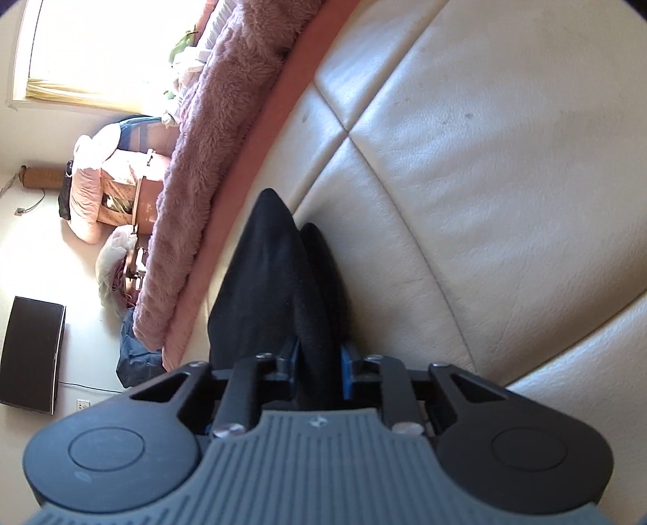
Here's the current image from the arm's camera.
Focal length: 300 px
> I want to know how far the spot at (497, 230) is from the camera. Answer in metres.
approx. 0.098m
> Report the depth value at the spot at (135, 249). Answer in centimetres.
approx. 182.6cm
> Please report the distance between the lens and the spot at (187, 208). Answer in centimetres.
approx. 46.7cm
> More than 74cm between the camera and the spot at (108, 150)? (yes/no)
yes
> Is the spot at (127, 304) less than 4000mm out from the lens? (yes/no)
yes
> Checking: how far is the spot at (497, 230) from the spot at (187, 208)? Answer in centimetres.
approx. 47.6cm
